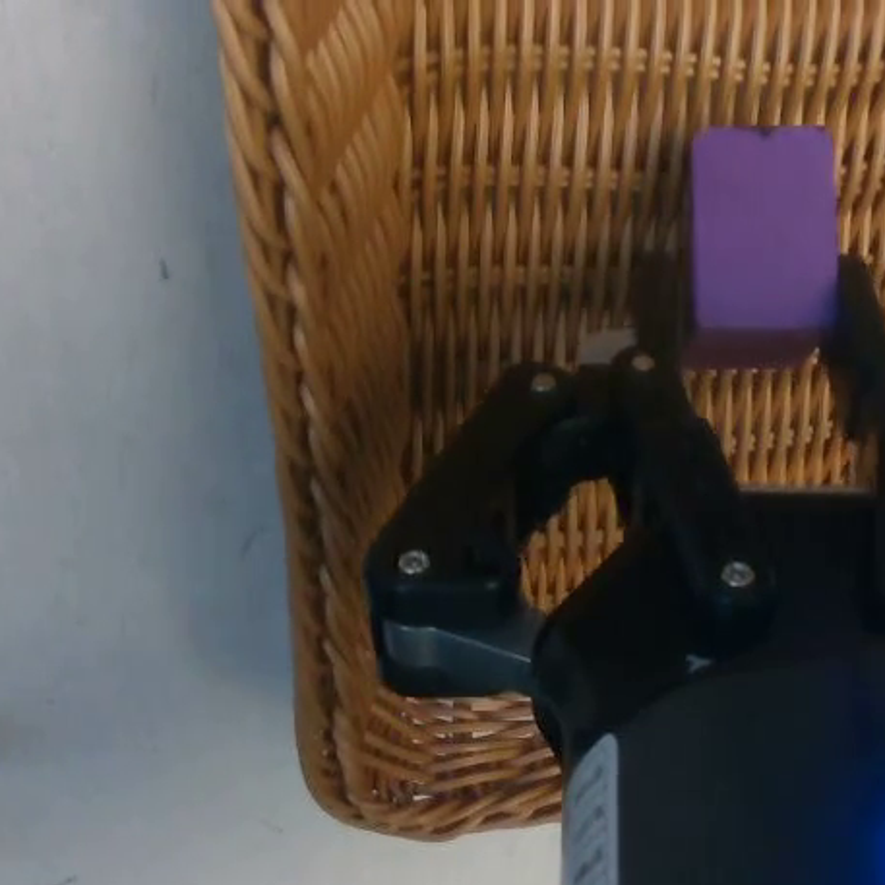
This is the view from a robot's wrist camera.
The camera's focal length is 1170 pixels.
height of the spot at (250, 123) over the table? about 6.5 cm
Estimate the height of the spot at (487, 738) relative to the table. about 4.5 cm
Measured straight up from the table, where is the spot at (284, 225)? about 6.5 cm
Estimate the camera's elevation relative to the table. about 26.6 cm
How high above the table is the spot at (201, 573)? about 0.0 cm
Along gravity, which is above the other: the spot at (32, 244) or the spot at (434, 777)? the spot at (434, 777)
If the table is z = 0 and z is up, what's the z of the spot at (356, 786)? about 6.9 cm
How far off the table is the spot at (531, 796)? about 6.4 cm
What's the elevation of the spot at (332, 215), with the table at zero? about 5.6 cm
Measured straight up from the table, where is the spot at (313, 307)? about 6.6 cm
